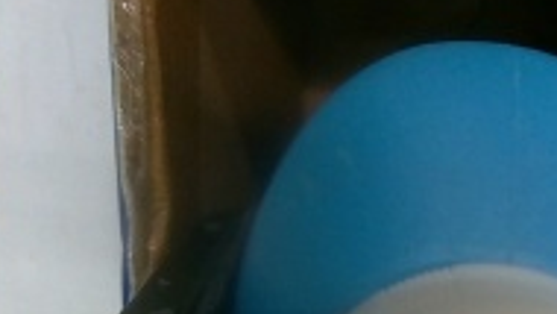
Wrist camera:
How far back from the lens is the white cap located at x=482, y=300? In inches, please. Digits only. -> 2.2
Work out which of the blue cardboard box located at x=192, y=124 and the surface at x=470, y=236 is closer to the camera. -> surface at x=470, y=236
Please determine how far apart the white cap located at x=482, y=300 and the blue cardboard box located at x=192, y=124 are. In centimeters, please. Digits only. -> 6.7
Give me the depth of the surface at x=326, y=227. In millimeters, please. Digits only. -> 73
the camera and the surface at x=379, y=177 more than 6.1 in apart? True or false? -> False
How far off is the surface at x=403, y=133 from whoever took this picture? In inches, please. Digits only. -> 2.9
